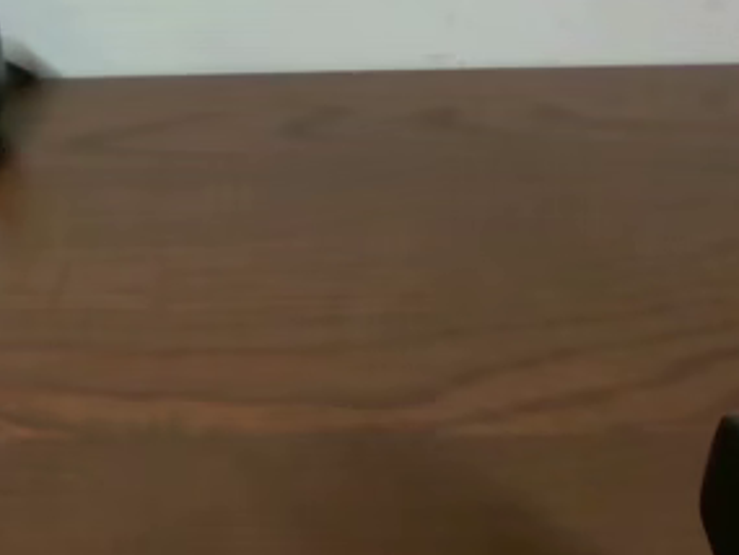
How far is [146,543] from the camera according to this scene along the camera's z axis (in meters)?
0.28

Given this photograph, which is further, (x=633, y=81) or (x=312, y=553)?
(x=633, y=81)

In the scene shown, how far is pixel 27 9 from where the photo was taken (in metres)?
0.55

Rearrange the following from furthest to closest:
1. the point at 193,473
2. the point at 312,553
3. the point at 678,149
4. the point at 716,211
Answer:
the point at 678,149 > the point at 716,211 > the point at 193,473 > the point at 312,553

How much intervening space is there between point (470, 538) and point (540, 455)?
4.7 centimetres

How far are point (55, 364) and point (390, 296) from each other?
0.494ft

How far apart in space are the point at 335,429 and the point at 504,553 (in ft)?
0.24

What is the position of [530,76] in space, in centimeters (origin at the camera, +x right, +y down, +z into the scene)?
(11.0, -14.1, 59.5)

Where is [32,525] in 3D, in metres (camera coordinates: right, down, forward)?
(-0.115, 0.085, 0.283)

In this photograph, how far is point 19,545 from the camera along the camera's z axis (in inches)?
10.88

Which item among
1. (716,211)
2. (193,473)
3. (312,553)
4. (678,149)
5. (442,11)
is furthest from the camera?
(442,11)

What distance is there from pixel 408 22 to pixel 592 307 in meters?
0.28

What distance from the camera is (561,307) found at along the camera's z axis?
0.39 meters

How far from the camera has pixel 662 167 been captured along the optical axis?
1.631ft

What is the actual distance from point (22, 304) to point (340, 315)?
14.7 cm

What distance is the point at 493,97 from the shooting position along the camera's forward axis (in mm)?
566

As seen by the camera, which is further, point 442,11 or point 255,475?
point 442,11

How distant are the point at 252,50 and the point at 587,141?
234mm

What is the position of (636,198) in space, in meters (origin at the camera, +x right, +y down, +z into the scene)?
(0.141, -0.043, 0.470)

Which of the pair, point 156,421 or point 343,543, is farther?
point 156,421

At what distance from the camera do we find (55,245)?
414 mm

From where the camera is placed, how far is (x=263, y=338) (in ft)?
1.20

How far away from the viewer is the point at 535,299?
395 millimetres
